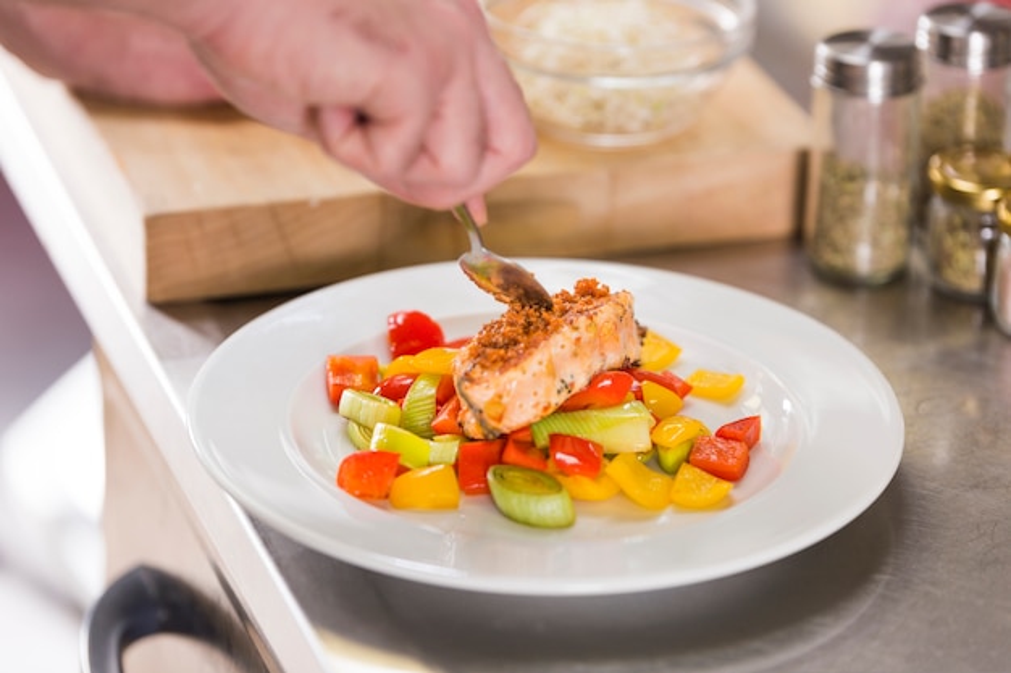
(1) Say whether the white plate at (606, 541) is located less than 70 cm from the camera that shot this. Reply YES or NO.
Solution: NO
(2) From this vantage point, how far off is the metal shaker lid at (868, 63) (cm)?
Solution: 119.0
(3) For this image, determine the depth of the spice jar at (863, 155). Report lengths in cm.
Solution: 121.5
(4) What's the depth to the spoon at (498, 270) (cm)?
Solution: 106.1
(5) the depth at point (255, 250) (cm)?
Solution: 120.8
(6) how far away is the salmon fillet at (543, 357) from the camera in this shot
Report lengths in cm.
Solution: 101.3
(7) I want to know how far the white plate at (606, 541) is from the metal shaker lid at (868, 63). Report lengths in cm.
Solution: 34.3
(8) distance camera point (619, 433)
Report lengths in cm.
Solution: 101.5
